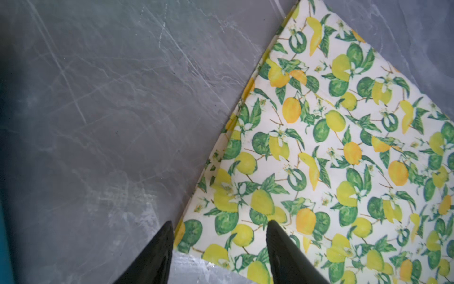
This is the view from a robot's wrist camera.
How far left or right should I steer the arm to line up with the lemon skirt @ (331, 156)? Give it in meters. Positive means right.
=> +0.109
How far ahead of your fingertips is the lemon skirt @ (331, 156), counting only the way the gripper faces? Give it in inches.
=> 2.8
